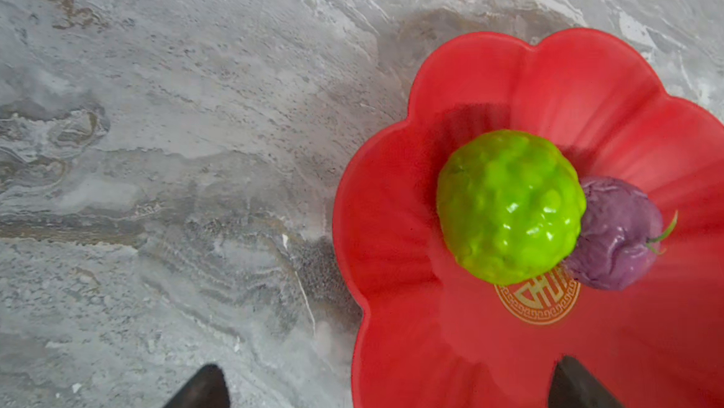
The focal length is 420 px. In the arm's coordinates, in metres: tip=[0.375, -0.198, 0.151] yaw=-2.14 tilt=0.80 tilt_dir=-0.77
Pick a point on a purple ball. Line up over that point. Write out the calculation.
Purple ball: pixel (613, 256)
Going straight down, the gripper lands at: (330, 332)
Gap right in the picture ≈ 0.138 m
Gap up in the picture ≈ 0.033 m
Picture right, in the arm's axes = (cos(yaw), sin(yaw)) = (cos(-2.14), sin(-2.14)) = (-0.539, -0.842)
Picture up, in the arm's axes = (-sin(yaw), cos(yaw)) = (0.842, -0.539)
Move = gap right × picture right + gap up × picture up = 0.138 × (-0.539, -0.842) + 0.033 × (0.842, -0.539) = (-0.047, -0.134) m
Goal = tip + move = (0.375, -0.198) + (-0.047, -0.134) = (0.328, -0.332) m
Length of the move = √((-0.047)² + (-0.134)²) = 0.142 m
Already lined up (within 0.02 m)? 0.142 ≥ 0.02, so no
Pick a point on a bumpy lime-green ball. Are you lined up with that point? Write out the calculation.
Bumpy lime-green ball: pixel (509, 191)
Going straight down, the gripper lands at: (330, 332)
Gap right in the picture ≈ 0.072 m
Gap up in the picture ≈ 0.058 m
Picture right, in the arm's axes = (cos(yaw), sin(yaw)) = (cos(-2.14), sin(-2.14)) = (-0.539, -0.842)
Picture up, in the arm's axes = (-sin(yaw), cos(yaw)) = (0.842, -0.539)
Move = gap right × picture right + gap up × picture up = 0.072 × (-0.539, -0.842) + 0.058 × (0.842, -0.539) = (0.010, -0.092) m
Goal = tip + move = (0.375, -0.198) + (0.010, -0.092) = (0.385, -0.290) m
Length of the move = √(0.010² + (-0.092)²) = 0.093 m
Lined up (within 0.02 m)? 0.093 ≥ 0.02, so no
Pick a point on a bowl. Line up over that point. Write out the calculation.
Bowl: pixel (692, 342)
Going straight down, the gripper lands at: (330, 332)
Gap right in the picture ≈ 0.206 m
Gap up in the picture ≈ -0.009 m
Picture right, in the arm's axes = (cos(yaw), sin(yaw)) = (cos(-2.14), sin(-2.14)) = (-0.539, -0.842)
Picture up, in the arm's axes = (-sin(yaw), cos(yaw)) = (0.842, -0.539)
Move = gap right × picture right + gap up × picture up = 0.206 × (-0.539, -0.842) + (-0.009) × (0.842, -0.539) = (-0.119, -0.169) m
Goal = tip + move = (0.375, -0.198) + (-0.119, -0.169) = (0.256, -0.367) m
Length of the move = √((-0.119)² + (-0.169)²) = 0.207 m
Already lined up (within 0.02 m)? 0.207 ≥ 0.02, so no
